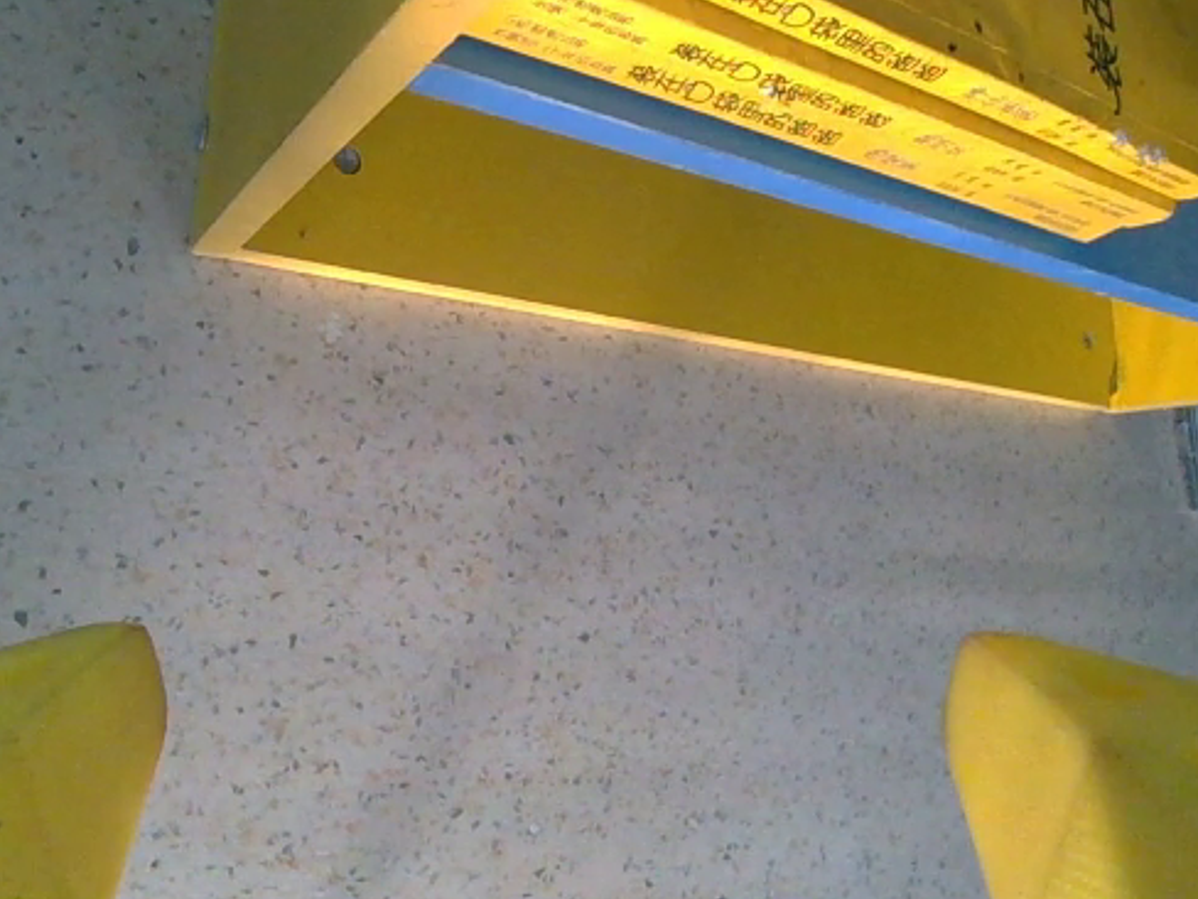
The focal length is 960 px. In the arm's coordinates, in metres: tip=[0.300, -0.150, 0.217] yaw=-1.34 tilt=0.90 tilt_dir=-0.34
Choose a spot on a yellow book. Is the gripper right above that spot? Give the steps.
Yellow book: pixel (595, 18)
Spot straight below the gripper: (135, 609)
Offset right in the picture: about 0.034 m
Offset up in the picture: about 0.105 m
Picture right, in the arm's axes = (cos(yaw), sin(yaw)) = (cos(-1.34), sin(-1.34)) = (0.229, -0.973)
Picture up, in the arm's axes = (-sin(yaw), cos(yaw)) = (0.973, 0.229)
Move = offset right * picture right + offset up * picture up = 0.034 * (0.229, -0.973) + 0.105 * (0.973, 0.229) = (0.110, -0.009) m
Target = tip + move = (0.300, -0.150) + (0.110, -0.009) = (0.410, -0.159) m
Length of the move = sqrt(0.110^2 + (-0.009)^2) = 0.110 m
Lined up (within 0.02 m)? 0.110 >= 0.02, so no
